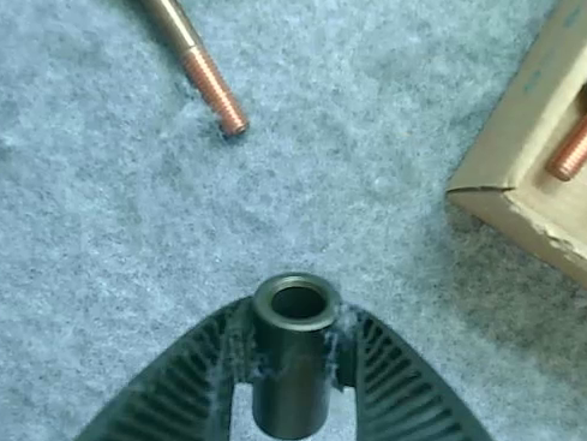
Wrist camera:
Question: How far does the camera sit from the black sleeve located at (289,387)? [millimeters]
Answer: 118

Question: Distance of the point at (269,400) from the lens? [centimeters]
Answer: 12.1

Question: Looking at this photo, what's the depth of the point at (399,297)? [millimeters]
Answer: 183

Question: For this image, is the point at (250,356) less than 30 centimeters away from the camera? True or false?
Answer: true

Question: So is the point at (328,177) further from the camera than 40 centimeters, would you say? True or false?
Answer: false

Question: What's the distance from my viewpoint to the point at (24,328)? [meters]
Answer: 0.181

